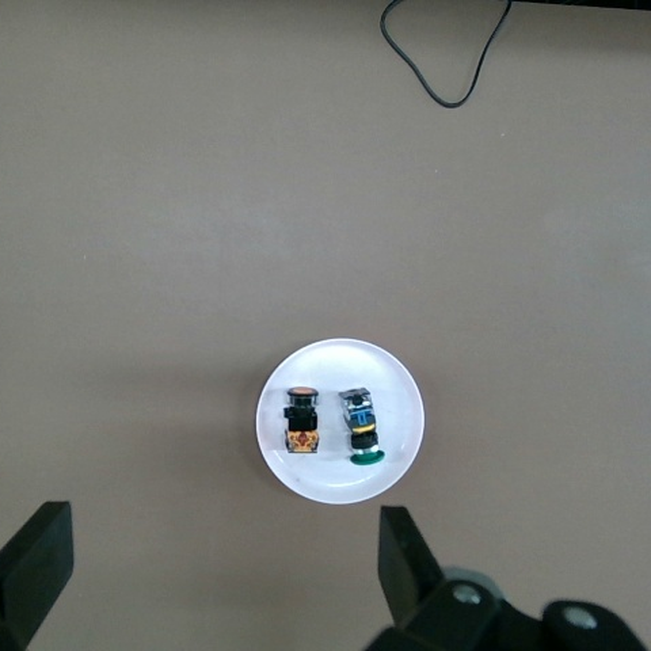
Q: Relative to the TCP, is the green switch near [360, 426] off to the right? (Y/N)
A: Y
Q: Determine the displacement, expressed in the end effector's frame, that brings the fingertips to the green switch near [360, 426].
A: right by 4.5 inches, down by 3.6 inches, forward by 15.2 inches
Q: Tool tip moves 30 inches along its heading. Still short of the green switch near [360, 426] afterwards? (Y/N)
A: N
